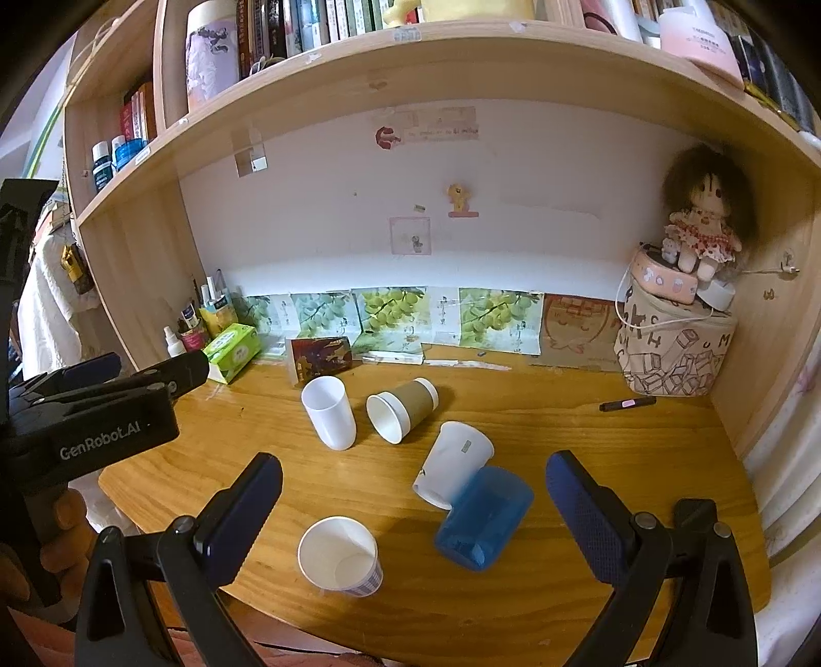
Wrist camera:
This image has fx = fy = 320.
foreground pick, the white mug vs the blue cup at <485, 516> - The blue cup.
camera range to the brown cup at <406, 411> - 0.395 metres.
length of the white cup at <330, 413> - 0.104 metres.
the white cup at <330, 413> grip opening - 0.053 metres.
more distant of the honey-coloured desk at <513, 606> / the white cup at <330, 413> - The white cup.
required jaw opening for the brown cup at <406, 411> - 0.058 metres.
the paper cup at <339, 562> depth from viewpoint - 0.278 metres.
